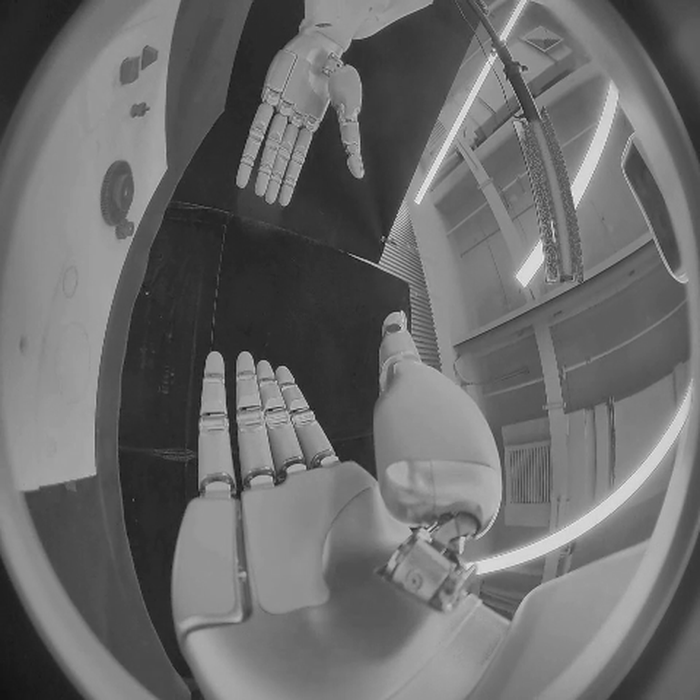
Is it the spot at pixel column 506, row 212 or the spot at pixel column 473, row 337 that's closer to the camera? The spot at pixel column 506, row 212.
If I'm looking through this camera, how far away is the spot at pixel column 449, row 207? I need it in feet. 8.2ft.
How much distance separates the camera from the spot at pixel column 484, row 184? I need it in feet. 5.0ft.
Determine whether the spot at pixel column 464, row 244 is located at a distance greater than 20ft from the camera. No.
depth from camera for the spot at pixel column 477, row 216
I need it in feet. 7.0ft.
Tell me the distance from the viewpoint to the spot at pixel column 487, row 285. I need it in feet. 6.8ft.
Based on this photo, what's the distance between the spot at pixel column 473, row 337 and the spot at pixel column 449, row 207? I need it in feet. 5.4ft.
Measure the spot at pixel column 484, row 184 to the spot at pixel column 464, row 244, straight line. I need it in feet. 3.0ft.
